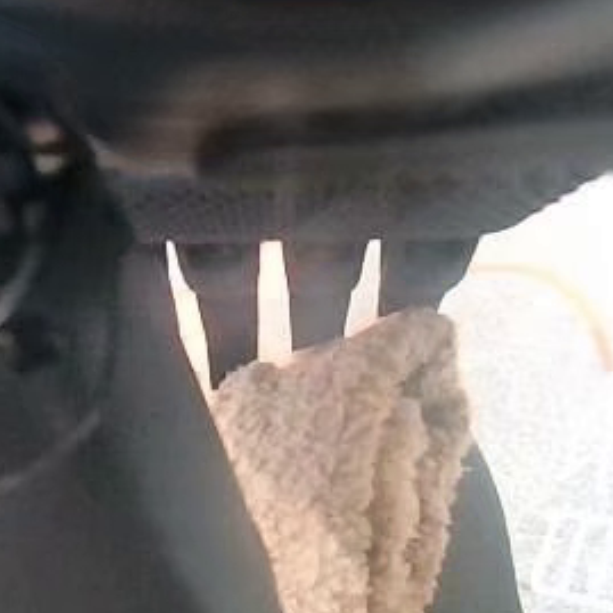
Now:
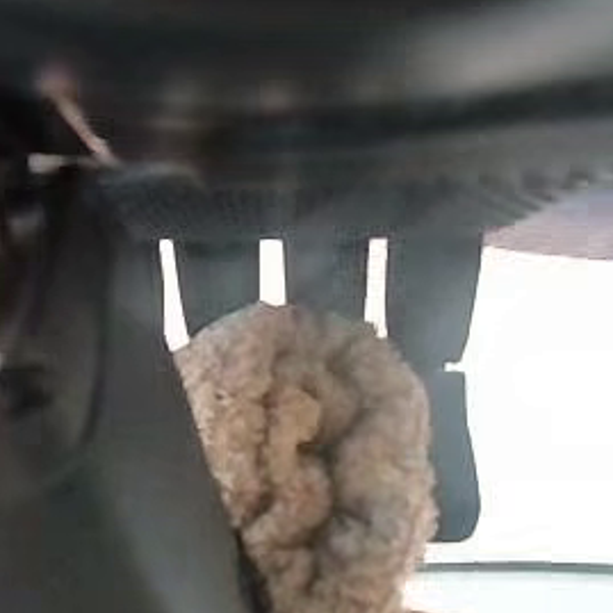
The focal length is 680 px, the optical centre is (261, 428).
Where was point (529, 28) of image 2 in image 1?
on the gripper
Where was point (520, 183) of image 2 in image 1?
on the gripper
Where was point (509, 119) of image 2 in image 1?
on the gripper
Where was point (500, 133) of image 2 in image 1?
on the gripper
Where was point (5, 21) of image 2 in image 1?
on the gripper
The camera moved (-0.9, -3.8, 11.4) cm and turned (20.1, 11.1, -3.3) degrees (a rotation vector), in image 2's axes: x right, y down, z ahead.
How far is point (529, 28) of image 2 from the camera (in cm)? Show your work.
Same point in image 1: it moves with the camera, so can't triangulate
Depth by eye: about 4.8 cm
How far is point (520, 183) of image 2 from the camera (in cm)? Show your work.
Same point in image 1: it moves with the camera, so can't triangulate
Depth by eye: about 6.3 cm
